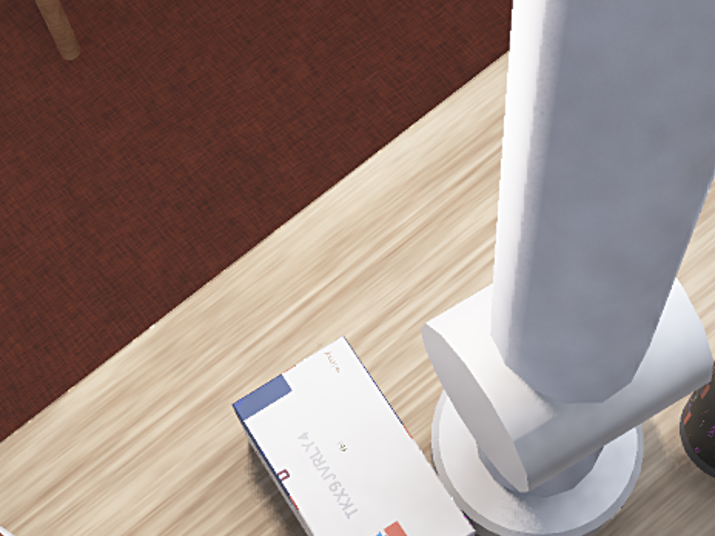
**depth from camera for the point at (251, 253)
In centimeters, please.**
83.5

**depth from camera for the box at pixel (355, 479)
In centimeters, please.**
70.7

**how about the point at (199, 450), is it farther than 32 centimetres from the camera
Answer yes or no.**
Yes.

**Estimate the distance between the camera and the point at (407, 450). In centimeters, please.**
71.1

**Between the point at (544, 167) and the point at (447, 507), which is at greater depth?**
point at (447, 507)

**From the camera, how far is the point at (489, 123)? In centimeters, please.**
85.8

